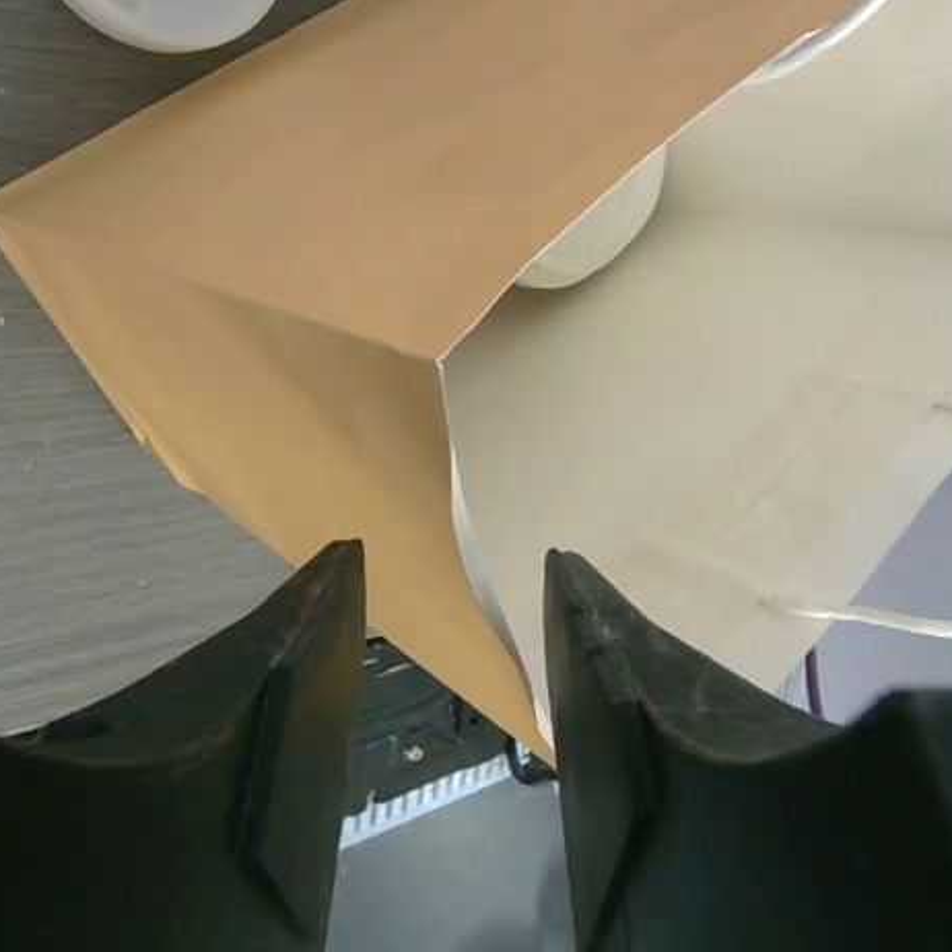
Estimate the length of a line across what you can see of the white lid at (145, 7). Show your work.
Physical size ≈ 6.5 cm
Edge pixels: (71, 7), (268, 7)
Size in the image = 268 - 71 = 197 px
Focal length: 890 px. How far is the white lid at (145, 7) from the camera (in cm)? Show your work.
Distance = focal length × physical size / size in the image = 890 × 6.5 / 197 = 29.4 cm
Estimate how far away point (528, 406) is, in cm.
30.1
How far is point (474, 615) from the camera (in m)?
0.148
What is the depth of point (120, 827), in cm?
4.9
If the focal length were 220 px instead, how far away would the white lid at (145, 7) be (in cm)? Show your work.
Distance = focal length × physical size / size in the image = 220 × 6.5 / 197 = 7.3 cm
